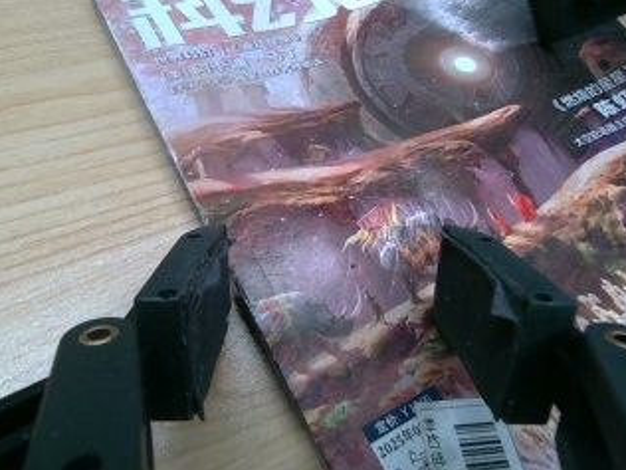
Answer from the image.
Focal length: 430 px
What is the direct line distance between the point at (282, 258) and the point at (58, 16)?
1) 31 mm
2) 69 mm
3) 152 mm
3) 152 mm
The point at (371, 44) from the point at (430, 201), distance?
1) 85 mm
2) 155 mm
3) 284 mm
1) 85 mm
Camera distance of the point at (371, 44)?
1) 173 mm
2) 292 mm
1) 173 mm
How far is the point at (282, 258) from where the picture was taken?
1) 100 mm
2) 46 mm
1) 100 mm
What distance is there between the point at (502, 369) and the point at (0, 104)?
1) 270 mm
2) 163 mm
2) 163 mm
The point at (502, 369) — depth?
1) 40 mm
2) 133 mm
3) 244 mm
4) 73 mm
4) 73 mm
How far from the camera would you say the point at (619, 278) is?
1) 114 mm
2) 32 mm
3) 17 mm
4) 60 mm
1) 114 mm
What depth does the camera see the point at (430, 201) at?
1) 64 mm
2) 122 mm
2) 122 mm
